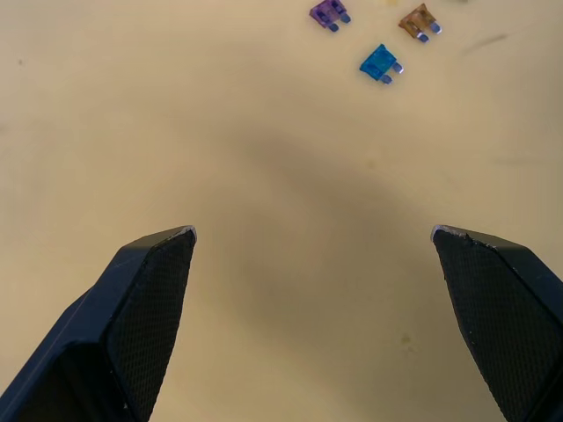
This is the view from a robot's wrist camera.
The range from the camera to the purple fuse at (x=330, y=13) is 20 cm.
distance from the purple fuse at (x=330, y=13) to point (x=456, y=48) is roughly 7 cm
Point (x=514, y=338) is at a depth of 7 cm.
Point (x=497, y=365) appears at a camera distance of 7 cm.
